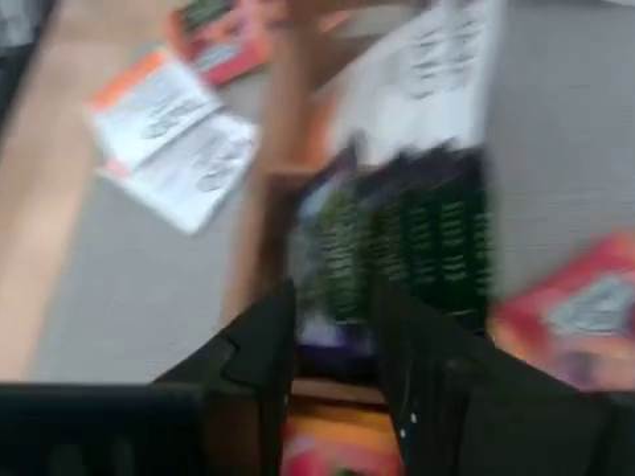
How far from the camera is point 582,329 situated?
6.37 inches

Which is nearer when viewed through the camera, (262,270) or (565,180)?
(262,270)

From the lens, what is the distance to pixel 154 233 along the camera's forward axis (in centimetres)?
22.0

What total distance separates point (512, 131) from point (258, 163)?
0.120 meters

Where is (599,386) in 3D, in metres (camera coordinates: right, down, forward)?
(0.097, 0.051, 0.153)

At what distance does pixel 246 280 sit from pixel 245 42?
0.525 feet

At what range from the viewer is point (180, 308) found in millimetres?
200

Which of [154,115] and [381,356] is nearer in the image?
[381,356]

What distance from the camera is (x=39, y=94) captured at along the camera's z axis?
0.947 ft

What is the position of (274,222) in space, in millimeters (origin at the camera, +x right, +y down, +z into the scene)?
(-16, -6, 158)

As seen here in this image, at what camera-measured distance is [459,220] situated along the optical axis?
0.376 feet

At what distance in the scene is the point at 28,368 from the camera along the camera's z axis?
20.5cm

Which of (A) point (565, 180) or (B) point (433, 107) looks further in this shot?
(A) point (565, 180)

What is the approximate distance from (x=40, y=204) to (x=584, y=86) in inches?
11.62

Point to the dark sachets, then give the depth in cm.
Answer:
(413,238), 11.7 cm

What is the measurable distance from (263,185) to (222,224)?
0.208 ft

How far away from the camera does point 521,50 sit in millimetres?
218

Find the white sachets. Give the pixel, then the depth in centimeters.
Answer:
[433,60], 15.0 centimeters

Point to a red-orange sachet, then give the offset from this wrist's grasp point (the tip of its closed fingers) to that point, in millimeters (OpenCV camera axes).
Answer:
[605, 311], offset (101, 9, 53)

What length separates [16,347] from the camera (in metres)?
0.212
